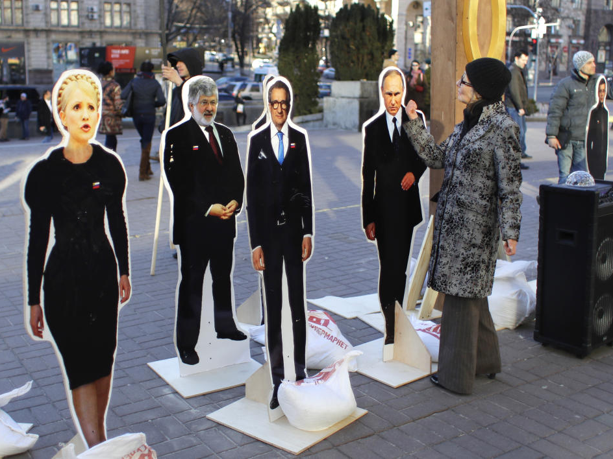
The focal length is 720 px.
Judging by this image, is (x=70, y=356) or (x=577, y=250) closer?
(x=70, y=356)

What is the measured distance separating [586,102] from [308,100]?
13.6 metres

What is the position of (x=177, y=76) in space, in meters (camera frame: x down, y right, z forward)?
(-1.23, -1.04, 5.79)

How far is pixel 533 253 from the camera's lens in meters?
7.90

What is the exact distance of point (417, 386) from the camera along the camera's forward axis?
4646 mm

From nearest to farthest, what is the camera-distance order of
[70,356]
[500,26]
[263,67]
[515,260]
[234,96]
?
[70,356]
[500,26]
[515,260]
[234,96]
[263,67]

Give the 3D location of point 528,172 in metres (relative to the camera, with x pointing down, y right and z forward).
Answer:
(-1.04, 4.03, 13.06)

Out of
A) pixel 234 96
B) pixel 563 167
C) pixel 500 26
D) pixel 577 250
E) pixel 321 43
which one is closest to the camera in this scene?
pixel 577 250

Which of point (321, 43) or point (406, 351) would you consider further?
point (321, 43)

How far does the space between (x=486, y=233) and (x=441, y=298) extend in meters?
1.80

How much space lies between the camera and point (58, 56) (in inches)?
2262

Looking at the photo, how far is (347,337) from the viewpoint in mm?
5555

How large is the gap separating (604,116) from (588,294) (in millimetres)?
4427

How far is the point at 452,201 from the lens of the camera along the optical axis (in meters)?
4.42

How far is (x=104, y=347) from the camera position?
3519 mm

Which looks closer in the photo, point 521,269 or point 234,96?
point 521,269

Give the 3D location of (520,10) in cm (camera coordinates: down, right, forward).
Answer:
(-1726, 1681, 5660)

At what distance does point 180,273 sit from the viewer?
4.47m

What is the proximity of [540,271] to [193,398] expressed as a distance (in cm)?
258

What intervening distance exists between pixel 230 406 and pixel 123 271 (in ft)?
3.97

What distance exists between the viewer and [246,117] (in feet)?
82.7

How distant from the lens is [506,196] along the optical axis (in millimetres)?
4198

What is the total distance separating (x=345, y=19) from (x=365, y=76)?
5.24 ft
